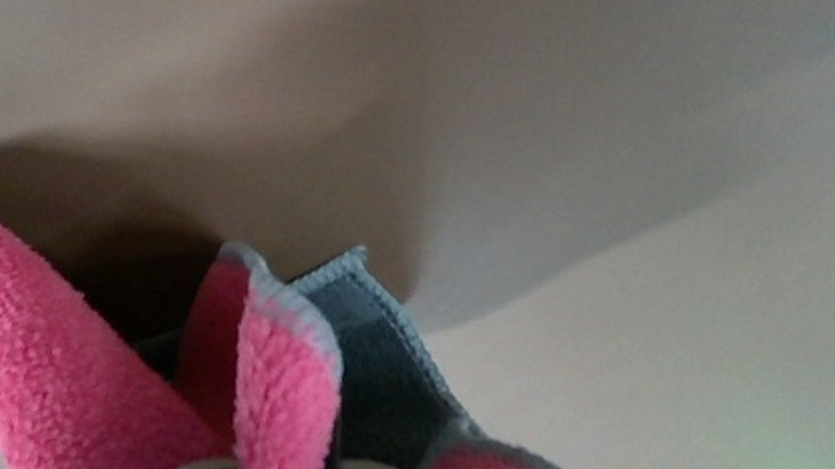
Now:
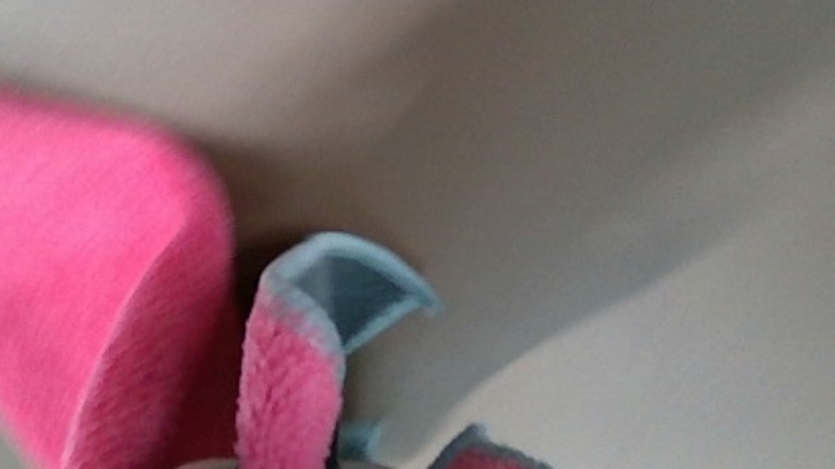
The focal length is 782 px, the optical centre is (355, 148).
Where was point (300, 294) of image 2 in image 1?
moved
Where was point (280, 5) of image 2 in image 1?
out of view
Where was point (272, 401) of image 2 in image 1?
moved
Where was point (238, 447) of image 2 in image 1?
on the gripper
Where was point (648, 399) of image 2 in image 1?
out of view
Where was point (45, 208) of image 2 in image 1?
out of view
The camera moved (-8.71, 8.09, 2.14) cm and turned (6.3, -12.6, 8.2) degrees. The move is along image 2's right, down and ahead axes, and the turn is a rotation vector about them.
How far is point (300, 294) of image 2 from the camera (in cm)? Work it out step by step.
Same point in image 1: it moved, so can't triangulate
Depth ≈ 12.6 cm
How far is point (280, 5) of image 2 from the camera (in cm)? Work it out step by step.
Same point in image 1: out of view, so can't triangulate
Depth ≈ 18.5 cm
